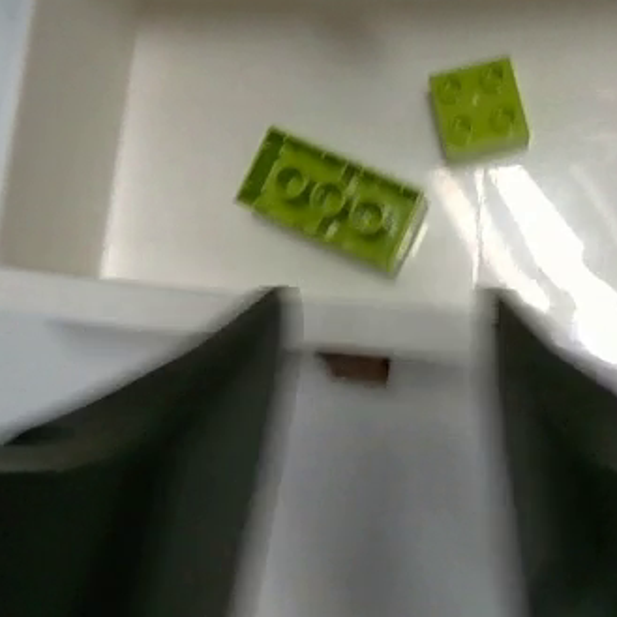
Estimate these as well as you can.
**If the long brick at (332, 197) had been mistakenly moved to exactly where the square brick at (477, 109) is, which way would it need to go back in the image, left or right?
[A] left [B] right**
A

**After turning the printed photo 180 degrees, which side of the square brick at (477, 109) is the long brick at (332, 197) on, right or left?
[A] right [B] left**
A

